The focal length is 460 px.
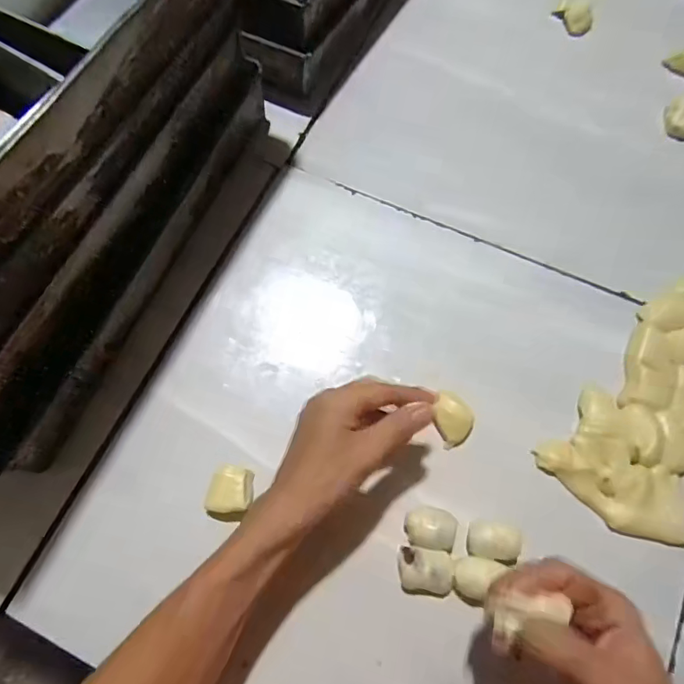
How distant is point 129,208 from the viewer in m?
0.398

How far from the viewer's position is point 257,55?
47.9 cm

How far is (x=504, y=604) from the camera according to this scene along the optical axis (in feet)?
0.901

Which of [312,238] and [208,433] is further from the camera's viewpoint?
[312,238]

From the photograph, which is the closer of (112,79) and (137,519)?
(112,79)

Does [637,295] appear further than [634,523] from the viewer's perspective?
Yes

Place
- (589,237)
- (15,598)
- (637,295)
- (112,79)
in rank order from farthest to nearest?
(589,237) → (637,295) → (15,598) → (112,79)

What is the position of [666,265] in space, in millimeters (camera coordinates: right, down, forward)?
(331, -77, 487)

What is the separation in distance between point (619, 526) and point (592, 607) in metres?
0.141

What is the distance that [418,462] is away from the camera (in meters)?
0.412

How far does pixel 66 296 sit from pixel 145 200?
0.359 ft

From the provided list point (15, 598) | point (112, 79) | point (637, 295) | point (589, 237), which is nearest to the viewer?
point (112, 79)

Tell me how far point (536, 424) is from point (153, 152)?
1.552ft

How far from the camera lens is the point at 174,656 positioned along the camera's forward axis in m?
0.269

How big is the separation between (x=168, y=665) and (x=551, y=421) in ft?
1.417

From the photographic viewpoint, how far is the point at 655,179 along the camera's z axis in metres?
0.529

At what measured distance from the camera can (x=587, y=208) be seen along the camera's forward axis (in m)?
0.533

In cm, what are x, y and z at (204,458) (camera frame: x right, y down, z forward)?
(-12.3, 10.3, 40.7)

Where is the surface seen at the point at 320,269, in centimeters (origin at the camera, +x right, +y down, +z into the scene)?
(-2.2, -7.3, 46.7)

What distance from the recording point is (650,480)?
15.69 inches

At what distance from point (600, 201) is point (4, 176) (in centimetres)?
55.4

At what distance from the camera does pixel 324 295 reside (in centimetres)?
46.6

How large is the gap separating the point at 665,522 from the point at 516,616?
209 mm
